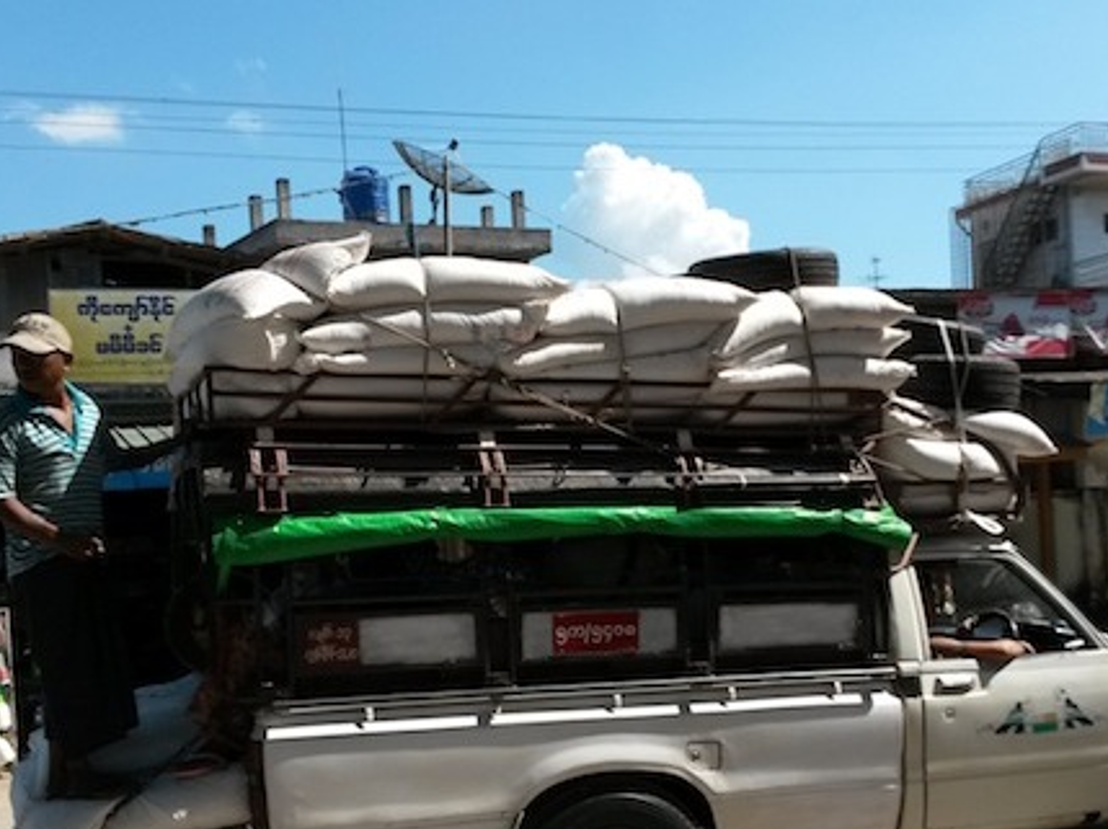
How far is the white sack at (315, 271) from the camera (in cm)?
483.6
